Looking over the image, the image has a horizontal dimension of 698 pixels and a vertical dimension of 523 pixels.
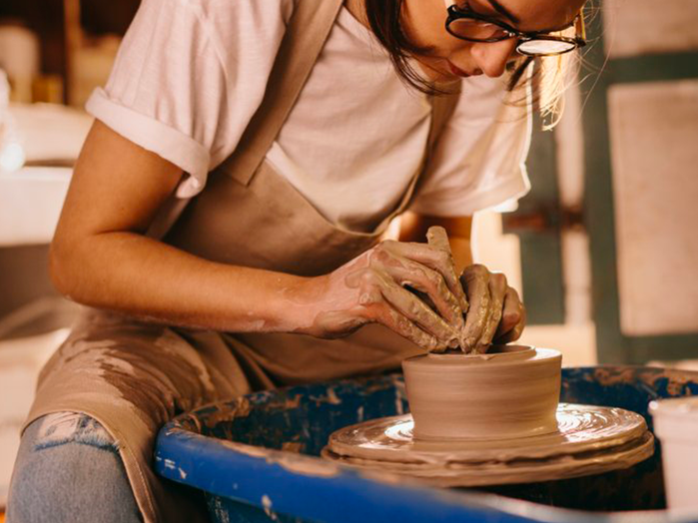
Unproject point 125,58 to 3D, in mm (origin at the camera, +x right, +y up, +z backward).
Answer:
(-280, 254, -1188)

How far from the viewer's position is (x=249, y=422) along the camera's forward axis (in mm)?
1224

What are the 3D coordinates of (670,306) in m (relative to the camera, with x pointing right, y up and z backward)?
(0.94, -0.13, -2.76)

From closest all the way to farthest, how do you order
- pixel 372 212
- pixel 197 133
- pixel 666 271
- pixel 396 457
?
pixel 396 457 → pixel 197 133 → pixel 372 212 → pixel 666 271

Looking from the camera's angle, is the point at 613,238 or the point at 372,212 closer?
the point at 372,212

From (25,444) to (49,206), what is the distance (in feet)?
7.25

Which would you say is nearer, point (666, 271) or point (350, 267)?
point (350, 267)

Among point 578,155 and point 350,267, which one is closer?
point 350,267

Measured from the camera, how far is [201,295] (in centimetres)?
113

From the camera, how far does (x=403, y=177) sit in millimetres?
1395

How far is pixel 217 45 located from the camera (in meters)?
1.16

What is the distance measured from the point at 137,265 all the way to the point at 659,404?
0.64m

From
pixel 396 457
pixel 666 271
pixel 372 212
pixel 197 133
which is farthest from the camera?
pixel 666 271

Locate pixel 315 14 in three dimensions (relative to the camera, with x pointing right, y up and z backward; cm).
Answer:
(-5, 33, -126)

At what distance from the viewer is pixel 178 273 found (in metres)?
1.14

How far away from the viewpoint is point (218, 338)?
1339mm

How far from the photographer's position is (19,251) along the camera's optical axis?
9.82ft

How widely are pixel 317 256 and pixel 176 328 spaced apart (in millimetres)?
225

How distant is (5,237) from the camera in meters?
2.94

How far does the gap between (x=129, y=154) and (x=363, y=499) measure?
60 cm

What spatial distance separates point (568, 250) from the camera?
3.02m

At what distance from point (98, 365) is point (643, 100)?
206cm

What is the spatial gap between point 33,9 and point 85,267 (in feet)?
9.22
